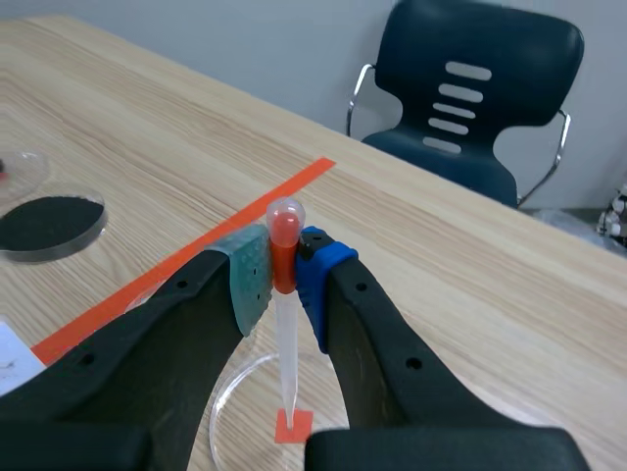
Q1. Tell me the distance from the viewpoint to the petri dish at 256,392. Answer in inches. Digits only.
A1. 9.4

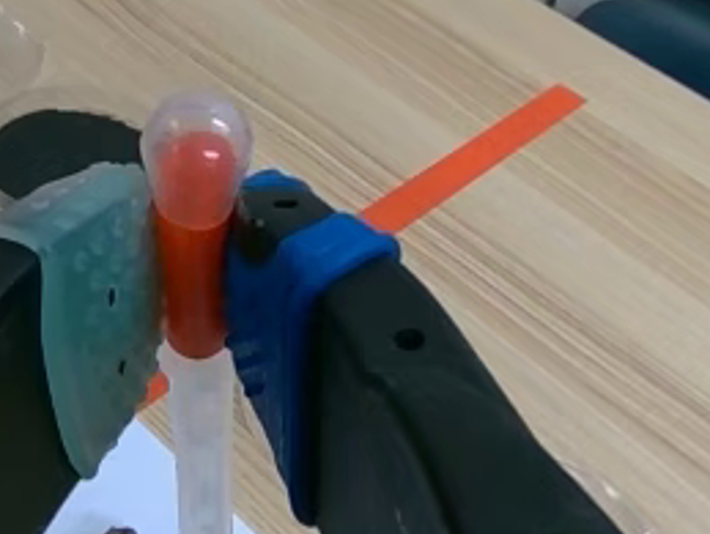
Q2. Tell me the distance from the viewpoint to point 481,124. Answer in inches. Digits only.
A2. 22.2

